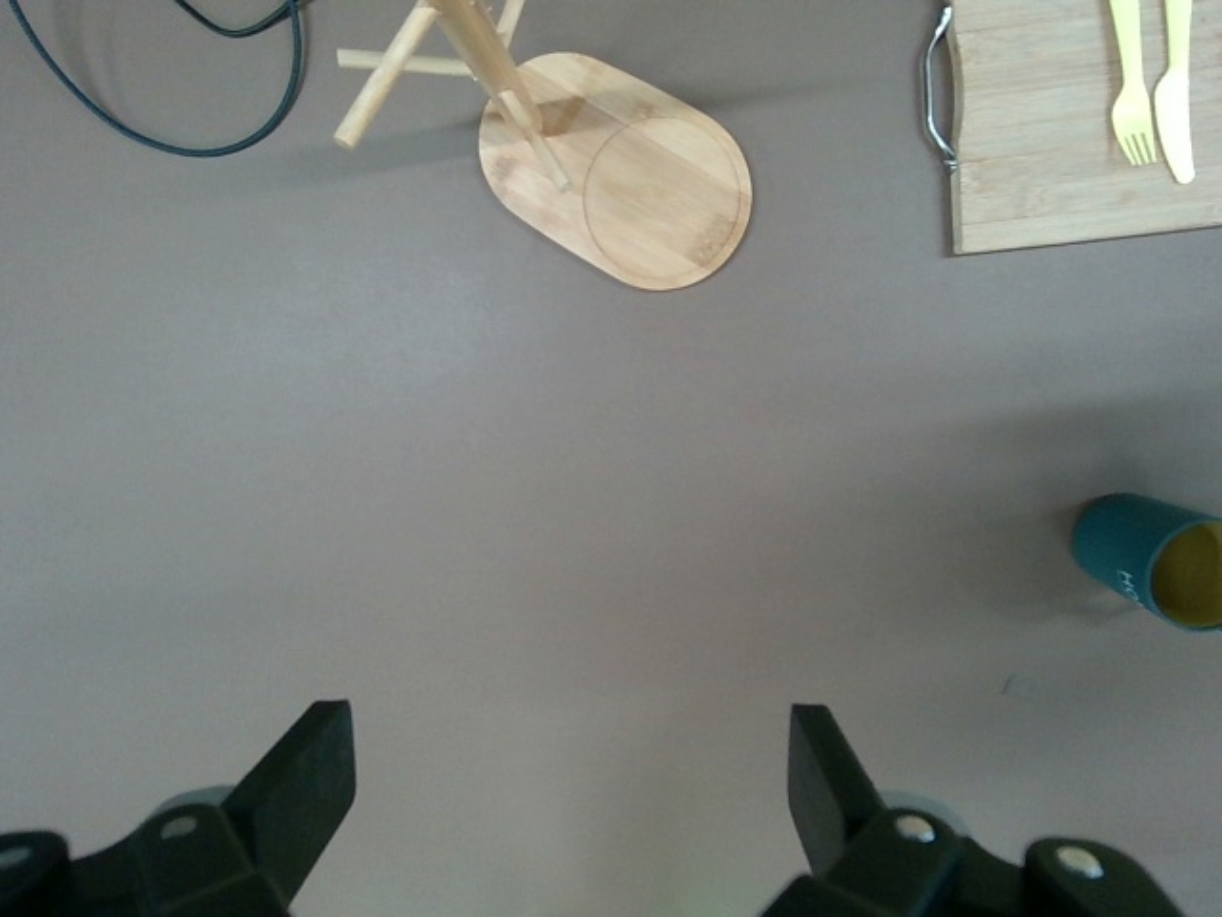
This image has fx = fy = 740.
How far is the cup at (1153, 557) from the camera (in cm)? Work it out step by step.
Physical span ≈ 7.5 cm
Edge pixels: (1140, 603), (1168, 506)
Apparent span = √((1168 - 1140)² + (603 - 506)²) = 101 px
Depth = focal length × physical span / apparent span = 740 × 7.5 / 101 = 55.0 cm
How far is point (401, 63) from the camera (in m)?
0.34
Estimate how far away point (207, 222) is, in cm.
59.4
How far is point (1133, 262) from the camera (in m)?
0.57
